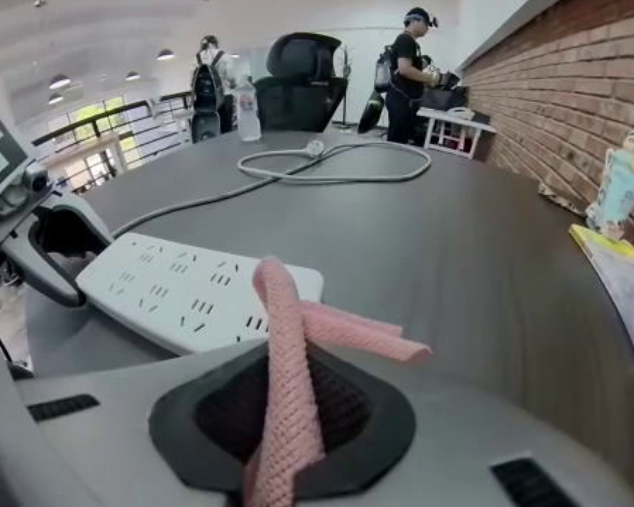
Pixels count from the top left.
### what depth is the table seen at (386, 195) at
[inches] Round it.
About 13 inches.

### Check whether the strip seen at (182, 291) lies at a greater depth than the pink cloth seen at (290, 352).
Yes.

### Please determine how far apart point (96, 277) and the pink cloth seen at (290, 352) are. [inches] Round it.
About 8 inches.

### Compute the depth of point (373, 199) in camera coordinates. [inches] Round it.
About 12 inches.

